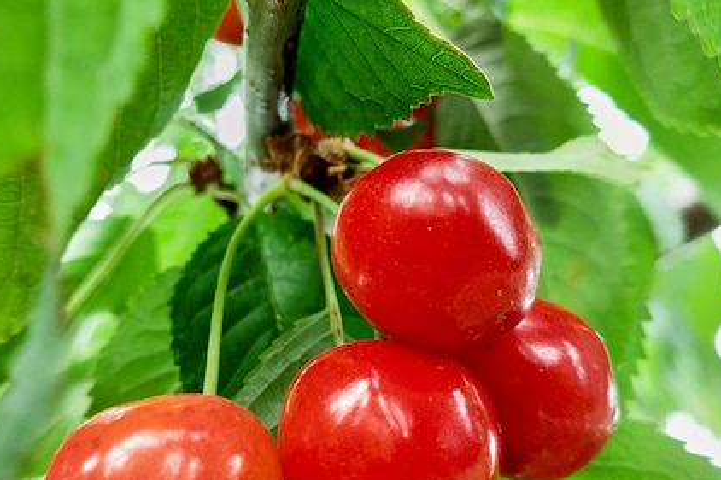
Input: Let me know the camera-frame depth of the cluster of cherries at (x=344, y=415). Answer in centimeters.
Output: Its depth is about 14 centimeters.
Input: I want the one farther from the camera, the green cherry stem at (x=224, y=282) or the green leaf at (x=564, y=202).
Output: The green leaf is further away.
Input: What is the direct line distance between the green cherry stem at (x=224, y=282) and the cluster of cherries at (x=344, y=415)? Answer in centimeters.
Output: Roughly 4 centimeters in a straight line.
